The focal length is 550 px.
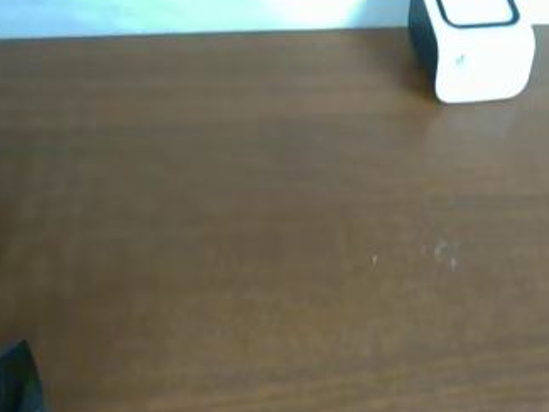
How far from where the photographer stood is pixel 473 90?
475 millimetres

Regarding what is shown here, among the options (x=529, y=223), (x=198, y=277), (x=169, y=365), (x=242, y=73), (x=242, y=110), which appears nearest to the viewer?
(x=169, y=365)

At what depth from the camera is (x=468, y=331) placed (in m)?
0.333

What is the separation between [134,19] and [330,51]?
0.205 metres

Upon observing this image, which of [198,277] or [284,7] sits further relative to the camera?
[284,7]

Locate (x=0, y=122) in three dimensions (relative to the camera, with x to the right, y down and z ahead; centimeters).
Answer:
(-23.2, -7.2, 47.8)

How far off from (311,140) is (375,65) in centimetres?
13.4

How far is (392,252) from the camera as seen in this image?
14.77 inches

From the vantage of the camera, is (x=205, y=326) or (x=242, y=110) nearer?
(x=205, y=326)

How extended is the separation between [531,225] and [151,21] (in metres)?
0.416

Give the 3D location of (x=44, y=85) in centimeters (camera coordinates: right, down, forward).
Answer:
(-21.1, -11.2, 51.5)

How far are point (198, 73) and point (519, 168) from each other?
303 millimetres

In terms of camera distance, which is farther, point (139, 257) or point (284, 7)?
point (284, 7)

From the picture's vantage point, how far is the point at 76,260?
378mm

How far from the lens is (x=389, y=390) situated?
1.018 feet

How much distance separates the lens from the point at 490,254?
0.372m

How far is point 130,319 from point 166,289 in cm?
2.8

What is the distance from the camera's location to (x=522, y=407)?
0.988ft

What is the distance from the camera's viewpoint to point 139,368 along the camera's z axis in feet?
1.064

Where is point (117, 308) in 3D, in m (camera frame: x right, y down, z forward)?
(-0.097, 0.063, 0.353)

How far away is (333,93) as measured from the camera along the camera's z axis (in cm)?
49.9

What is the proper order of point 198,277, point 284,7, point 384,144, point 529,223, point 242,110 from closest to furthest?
point 198,277 → point 529,223 → point 384,144 → point 242,110 → point 284,7

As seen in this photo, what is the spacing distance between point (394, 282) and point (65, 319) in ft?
0.678
